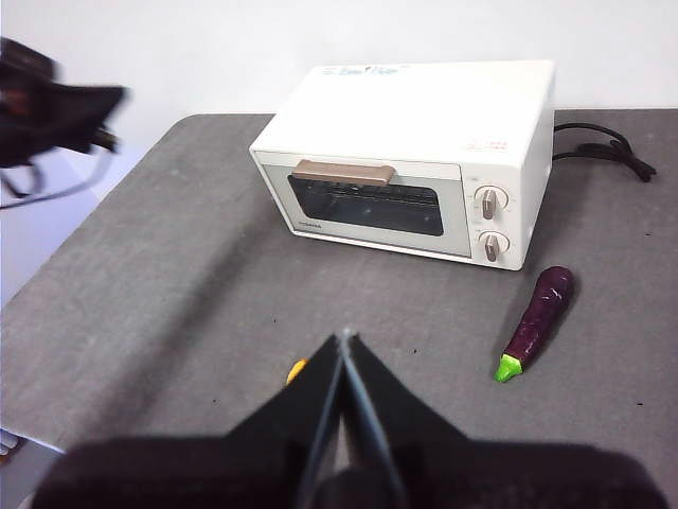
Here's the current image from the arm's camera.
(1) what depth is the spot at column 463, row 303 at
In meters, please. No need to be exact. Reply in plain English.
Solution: Around 0.64 meters.
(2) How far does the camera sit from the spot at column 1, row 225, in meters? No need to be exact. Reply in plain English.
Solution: Roughly 1.43 meters from the viewpoint.
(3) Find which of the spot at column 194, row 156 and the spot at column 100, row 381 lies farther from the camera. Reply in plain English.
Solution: The farther one is the spot at column 194, row 156.
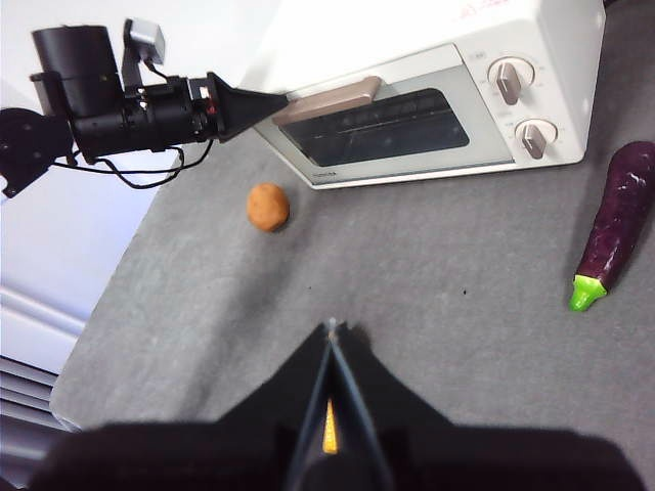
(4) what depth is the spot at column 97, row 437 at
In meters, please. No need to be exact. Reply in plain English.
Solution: Around 0.06 meters.
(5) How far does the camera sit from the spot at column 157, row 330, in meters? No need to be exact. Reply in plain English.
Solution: Roughly 0.76 meters from the viewpoint.
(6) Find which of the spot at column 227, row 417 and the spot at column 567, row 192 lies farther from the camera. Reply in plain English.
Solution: The farther one is the spot at column 567, row 192.
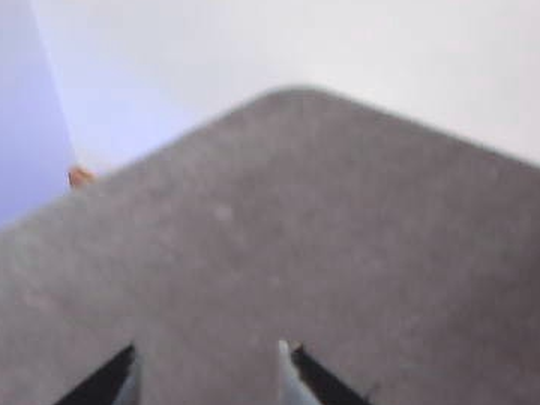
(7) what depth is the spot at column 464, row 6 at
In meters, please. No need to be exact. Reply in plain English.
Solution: Around 0.57 meters.
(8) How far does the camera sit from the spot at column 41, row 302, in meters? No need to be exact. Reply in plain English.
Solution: Roughly 0.49 meters from the viewpoint.
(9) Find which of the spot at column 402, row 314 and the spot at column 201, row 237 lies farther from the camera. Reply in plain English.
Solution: The farther one is the spot at column 201, row 237.
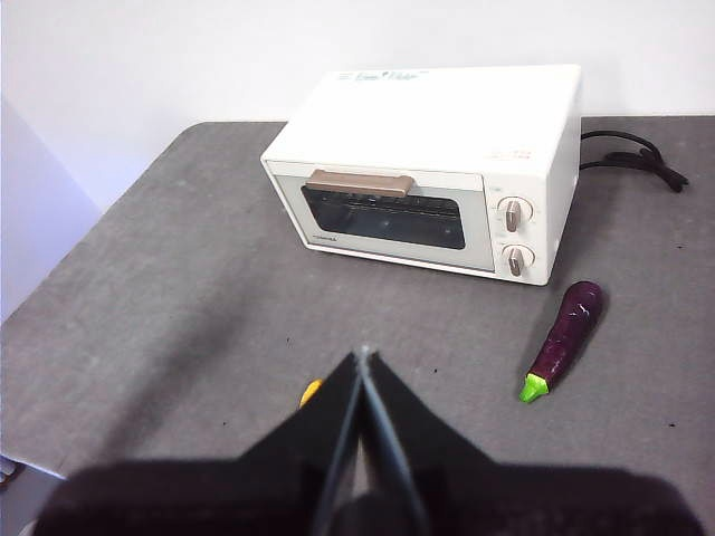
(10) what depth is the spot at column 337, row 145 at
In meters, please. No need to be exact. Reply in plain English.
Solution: Around 0.62 meters.
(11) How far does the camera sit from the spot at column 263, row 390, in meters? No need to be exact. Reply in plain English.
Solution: Roughly 0.66 meters from the viewpoint.
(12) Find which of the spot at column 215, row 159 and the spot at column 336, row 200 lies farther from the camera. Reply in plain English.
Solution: The farther one is the spot at column 215, row 159.
